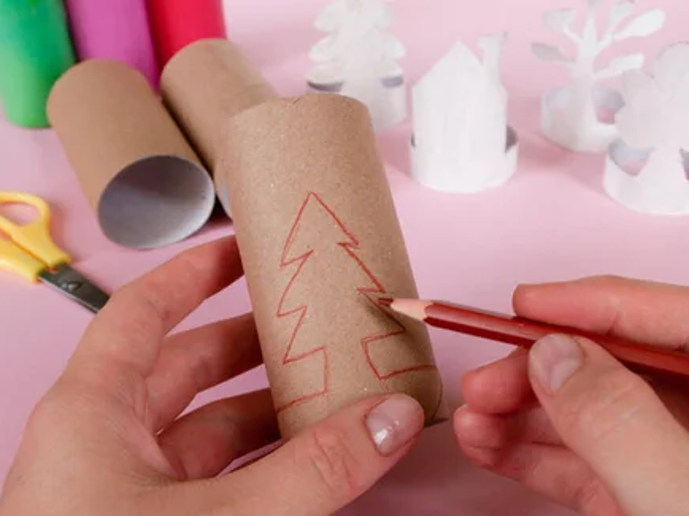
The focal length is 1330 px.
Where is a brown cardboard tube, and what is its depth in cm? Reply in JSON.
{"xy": [324, 259], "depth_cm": 43.2}
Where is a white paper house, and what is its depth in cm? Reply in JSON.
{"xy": [462, 123], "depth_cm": 57.5}
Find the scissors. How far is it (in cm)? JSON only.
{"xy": [18, 248], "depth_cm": 56.7}
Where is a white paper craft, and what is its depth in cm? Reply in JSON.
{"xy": [670, 134], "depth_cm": 55.7}
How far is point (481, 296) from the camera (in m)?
0.541
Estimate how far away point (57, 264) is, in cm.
55.7
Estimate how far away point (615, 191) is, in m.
0.589
